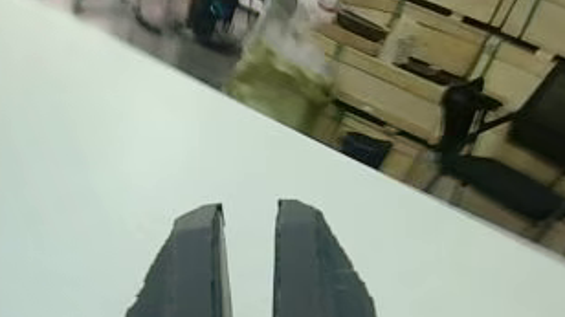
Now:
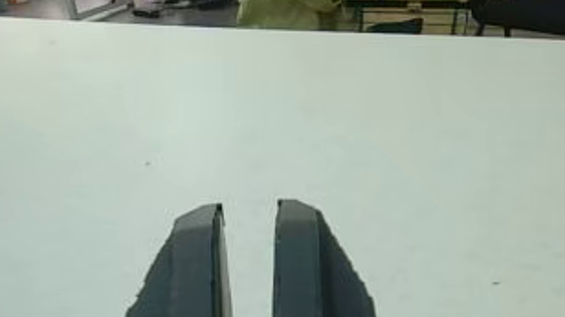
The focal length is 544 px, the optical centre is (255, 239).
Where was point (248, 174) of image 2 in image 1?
[240, 278]
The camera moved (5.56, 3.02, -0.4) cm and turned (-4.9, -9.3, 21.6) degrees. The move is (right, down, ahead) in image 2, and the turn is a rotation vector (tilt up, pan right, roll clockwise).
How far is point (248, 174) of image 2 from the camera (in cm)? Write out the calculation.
Match in image 1: (240, 278)
Lens distortion: small
Corrected for the turn = (240, 278) rotated by (4.9, 9.3, -21.6) degrees = (334, 219)
Shift in x = 334 - 248 = 86 px
Pixels from centre = 334 - 255 = 79 px
Depth = (focal length · move right - pixels from centre · move ahead) / shift = (544 · 5.56 - 79 · (-0.4)) / 86 = (3024.64 - (-31.6)) / 86 = 3056.24 / 86 = 35.5 cm
